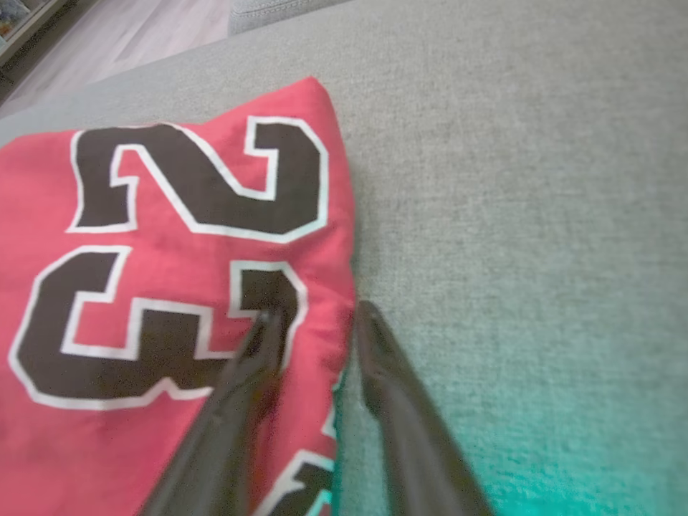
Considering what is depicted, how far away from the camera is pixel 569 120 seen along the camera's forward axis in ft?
0.386

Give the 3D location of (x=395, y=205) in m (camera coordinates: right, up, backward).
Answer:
(0.016, 0.017, -0.116)

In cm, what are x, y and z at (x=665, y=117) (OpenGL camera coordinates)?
(9.3, 4.1, -11.0)

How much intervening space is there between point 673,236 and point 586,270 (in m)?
0.022

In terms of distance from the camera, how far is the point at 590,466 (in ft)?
0.231

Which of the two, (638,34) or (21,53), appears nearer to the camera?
(638,34)

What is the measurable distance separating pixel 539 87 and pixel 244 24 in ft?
1.297

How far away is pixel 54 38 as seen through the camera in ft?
6.668

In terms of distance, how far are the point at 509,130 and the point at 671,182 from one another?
4.5cm

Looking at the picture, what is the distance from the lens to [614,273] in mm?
89

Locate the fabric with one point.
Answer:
(69, 287)

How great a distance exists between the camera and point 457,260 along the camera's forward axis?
100 millimetres

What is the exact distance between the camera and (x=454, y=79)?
0.144m

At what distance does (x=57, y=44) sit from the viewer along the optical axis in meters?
1.913

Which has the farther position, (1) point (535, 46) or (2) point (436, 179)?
(1) point (535, 46)

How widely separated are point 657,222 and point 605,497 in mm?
67

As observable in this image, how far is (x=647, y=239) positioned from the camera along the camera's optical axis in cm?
9.1
